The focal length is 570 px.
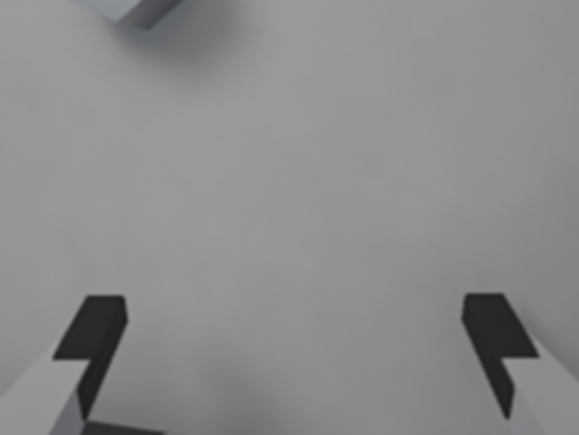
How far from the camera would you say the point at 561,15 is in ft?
0.331

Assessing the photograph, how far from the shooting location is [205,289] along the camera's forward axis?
0.128 metres

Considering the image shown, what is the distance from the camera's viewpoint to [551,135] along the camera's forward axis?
0.345 ft

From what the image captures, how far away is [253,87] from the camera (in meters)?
0.116

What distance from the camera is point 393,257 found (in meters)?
0.117

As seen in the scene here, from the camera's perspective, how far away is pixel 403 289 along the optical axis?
4.63 inches
